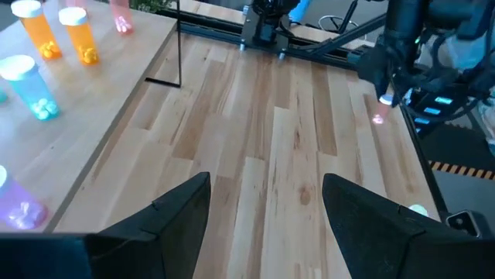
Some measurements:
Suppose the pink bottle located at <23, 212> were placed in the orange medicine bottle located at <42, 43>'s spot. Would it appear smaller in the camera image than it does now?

yes

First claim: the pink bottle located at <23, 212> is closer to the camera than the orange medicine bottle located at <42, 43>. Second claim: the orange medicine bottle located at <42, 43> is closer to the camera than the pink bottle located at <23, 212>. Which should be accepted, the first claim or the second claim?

the first claim

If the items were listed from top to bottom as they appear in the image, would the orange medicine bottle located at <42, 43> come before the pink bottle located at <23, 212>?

yes

